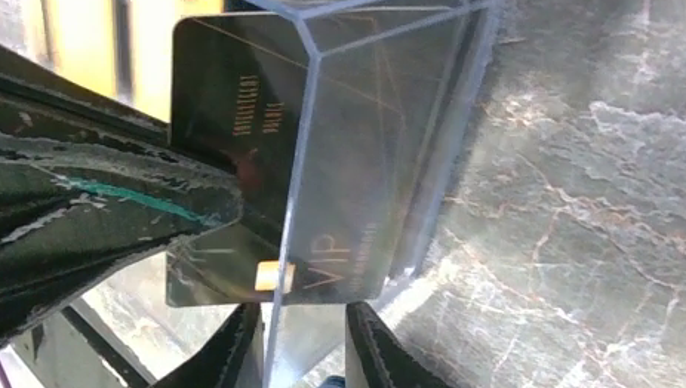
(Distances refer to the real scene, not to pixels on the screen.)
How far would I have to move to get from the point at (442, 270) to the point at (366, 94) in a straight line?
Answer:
Around 7.3 centimetres.
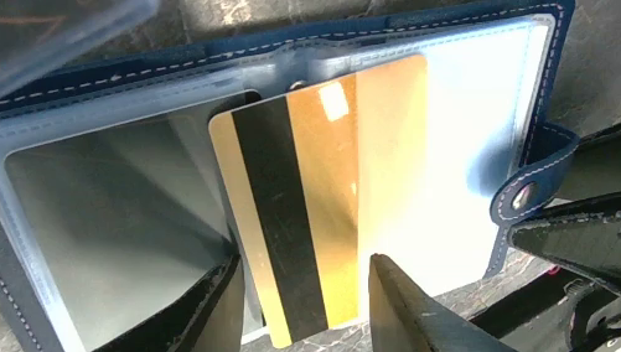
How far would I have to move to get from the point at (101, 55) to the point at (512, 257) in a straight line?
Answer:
Around 18.2 centimetres.
